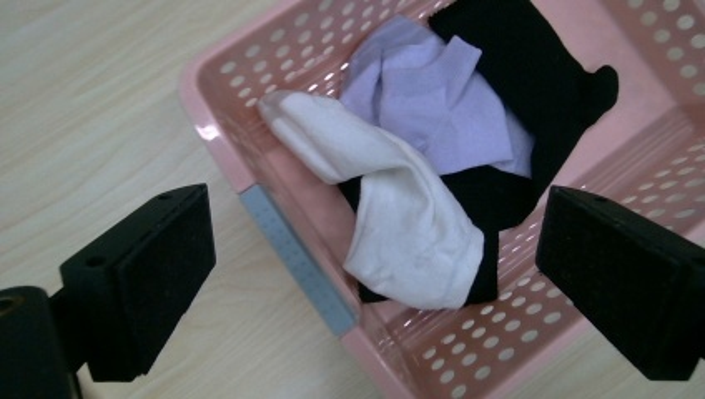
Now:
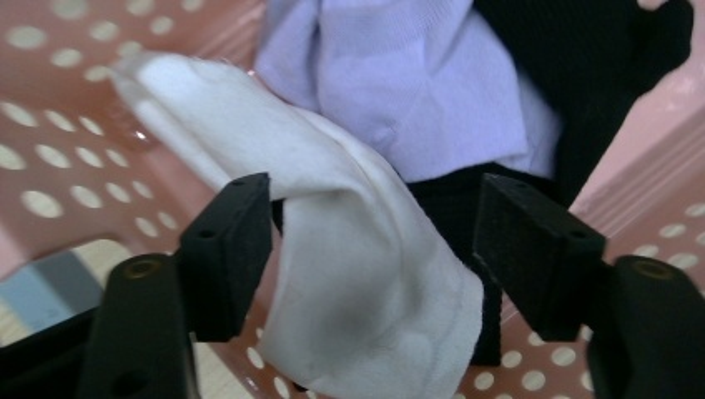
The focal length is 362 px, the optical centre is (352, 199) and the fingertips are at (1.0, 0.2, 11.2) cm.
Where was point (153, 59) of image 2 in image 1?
[290, 93]
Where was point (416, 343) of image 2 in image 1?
[443, 259]
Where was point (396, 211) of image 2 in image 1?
[431, 182]
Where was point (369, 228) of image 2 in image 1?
[414, 191]
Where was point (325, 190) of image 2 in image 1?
[390, 167]
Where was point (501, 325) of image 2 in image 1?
[498, 268]
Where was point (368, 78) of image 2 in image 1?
[411, 110]
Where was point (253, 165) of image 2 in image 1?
[348, 153]
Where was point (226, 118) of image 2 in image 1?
[331, 128]
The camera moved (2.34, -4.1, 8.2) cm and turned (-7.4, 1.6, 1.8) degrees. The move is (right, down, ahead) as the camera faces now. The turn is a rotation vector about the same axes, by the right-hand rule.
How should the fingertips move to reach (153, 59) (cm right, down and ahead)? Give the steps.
Same point in image 1: (290, 93)
Lens distortion: small
With the camera's turn undone = (290, 93) rotated by (7.4, -1.6, -1.8) degrees = (272, 42)
Parallax in x = 272 - 153 = 119 px
Pixels from centre = 272 - 352 = -80 px
Depth = (focal length * move right - pixels from centre * move ahead) / parallax = (362 * 2.34 - (-80) * 8.2) / 119 = (847.08 - (-656)) / 119 = 1503.08 / 119 = 12.6 cm
Right of the camera = (x - centre x) * depth / focal length = (153 - 352) * 12.6 / 362 = -6.9 cm
Down from the camera = (y - centre y) * depth / focal length = (59 - 199) * 12.6 / 362 = -4.9 cm
From the fingertips = (right, down, depth) - fingertips = (-6.9, -4.9, 12.6) - (1.0, 0.2, 11.2) = (-7.9, -5.1, 1.4) cm
Would closing now pinch that exact spot? no
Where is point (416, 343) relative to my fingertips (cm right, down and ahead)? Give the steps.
Same point in image 1: (443, 259)
Lens distortion: small
With the camera's turn undone = (443, 259) rotated by (7.4, -1.6, -1.8) degrees = (432, 209)
Parallax in y = 209 - 343 = -134 px
Pixels from centre = 209 - 199 = 10 px
Depth = (focal length * move down - pixels from centre * move ahead) / parallax = (362 * (-4.1) - 10 * 8.2) / (-134) = (-1484.2 - 82) / (-134) = -1566.2 / (-134) = 11.7 cm
Right of the camera = (x - centre x) * depth / focal length = (416 - 352) * 11.7 / 362 = 2.1 cm
Down from the camera = (y - centre y) * depth / focal length = (343 - 199) * 11.7 / 362 = 4.7 cm
From the fingertips = (right, down, depth) - fingertips = (2.1, 4.7, 11.7) - (1.0, 0.2, 11.2) = (1.1, 4.5, 0.5) cm
Would closing now pinch that exact spot? no
